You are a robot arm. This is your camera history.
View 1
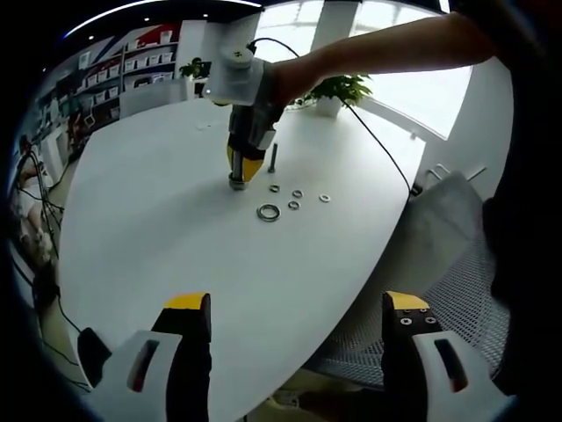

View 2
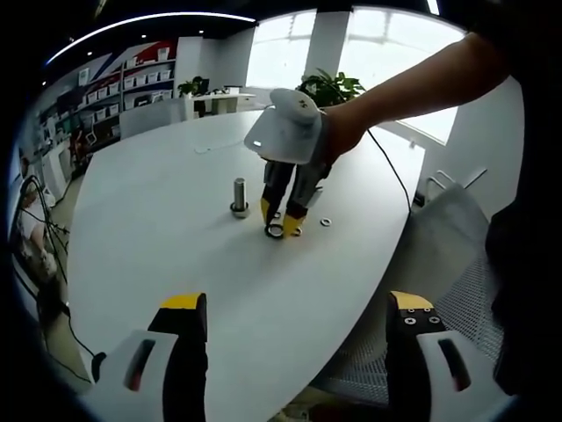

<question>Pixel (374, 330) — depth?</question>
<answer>From the lens, pixel (374, 330) is about 0.186 meters away.</answer>
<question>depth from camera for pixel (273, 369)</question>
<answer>Looking through the camera, pixel (273, 369) is about 0.142 meters away.</answer>
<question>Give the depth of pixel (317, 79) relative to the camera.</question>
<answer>Pixel (317, 79) is at a depth of 0.760 meters.</answer>
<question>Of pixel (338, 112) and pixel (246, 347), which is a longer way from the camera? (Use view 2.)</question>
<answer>Of pixel (338, 112) and pixel (246, 347), the more distant from the viewpoint is pixel (338, 112).</answer>
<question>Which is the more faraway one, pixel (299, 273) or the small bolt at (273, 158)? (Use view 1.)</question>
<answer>Looking at pixel (299, 273) and the small bolt at (273, 158), the one further back is the small bolt at (273, 158).</answer>
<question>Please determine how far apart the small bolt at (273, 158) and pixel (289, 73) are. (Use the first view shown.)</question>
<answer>The 3D distance between the small bolt at (273, 158) and pixel (289, 73) comes to 0.176 meters.</answer>
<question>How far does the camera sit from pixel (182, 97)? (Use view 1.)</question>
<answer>Looking through the camera, pixel (182, 97) is about 0.748 meters away.</answer>
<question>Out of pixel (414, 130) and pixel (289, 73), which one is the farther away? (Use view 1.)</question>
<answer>As for pixel (414, 130) and pixel (289, 73), the farther away is pixel (414, 130).</answer>
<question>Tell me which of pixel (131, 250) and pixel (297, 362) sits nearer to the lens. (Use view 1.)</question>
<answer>Between pixel (131, 250) and pixel (297, 362), the one that comes first in depth is pixel (297, 362).</answer>
